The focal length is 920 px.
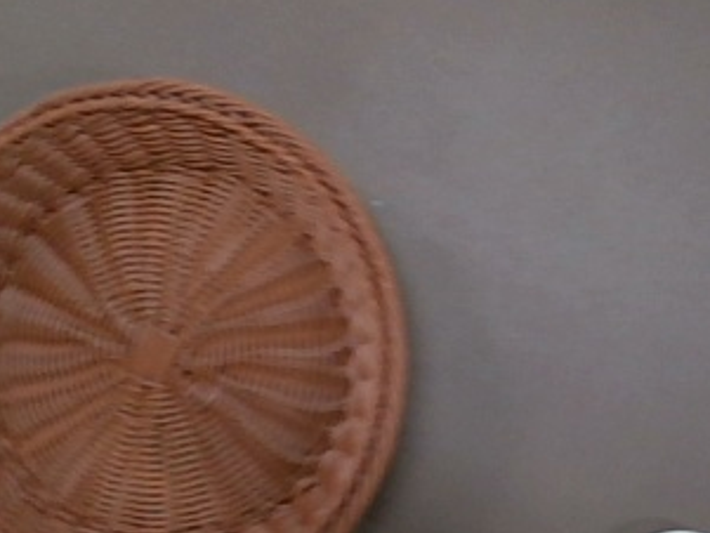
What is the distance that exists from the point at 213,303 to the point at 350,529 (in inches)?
5.91

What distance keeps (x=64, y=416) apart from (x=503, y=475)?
257 millimetres

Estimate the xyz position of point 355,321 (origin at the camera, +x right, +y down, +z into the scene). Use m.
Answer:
(0.000, 0.030, 0.492)

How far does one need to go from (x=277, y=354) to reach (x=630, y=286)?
196 millimetres

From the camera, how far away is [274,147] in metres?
0.472

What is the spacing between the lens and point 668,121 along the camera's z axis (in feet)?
1.629

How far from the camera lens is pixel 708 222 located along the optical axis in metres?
0.488

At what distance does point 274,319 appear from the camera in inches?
20.15

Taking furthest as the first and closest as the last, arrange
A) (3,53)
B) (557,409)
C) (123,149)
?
(3,53) → (123,149) → (557,409)

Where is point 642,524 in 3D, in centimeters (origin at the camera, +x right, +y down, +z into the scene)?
(15.5, 13.9, 47.8)

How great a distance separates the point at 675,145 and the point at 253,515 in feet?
1.002

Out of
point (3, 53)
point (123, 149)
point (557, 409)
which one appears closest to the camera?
point (557, 409)

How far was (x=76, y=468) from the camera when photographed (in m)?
0.527

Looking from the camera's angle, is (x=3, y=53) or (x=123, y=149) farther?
(x=3, y=53)

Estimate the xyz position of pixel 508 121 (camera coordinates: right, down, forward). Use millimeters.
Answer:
(84, -78, 512)

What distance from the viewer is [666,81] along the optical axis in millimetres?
499

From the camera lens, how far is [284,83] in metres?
0.537

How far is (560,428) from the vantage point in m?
0.491

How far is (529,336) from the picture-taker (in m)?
0.498

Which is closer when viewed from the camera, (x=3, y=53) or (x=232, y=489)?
(x=232, y=489)

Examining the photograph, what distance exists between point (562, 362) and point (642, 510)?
9.1 centimetres

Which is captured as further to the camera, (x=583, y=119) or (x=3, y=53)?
(x=3, y=53)

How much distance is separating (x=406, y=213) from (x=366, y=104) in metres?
0.065
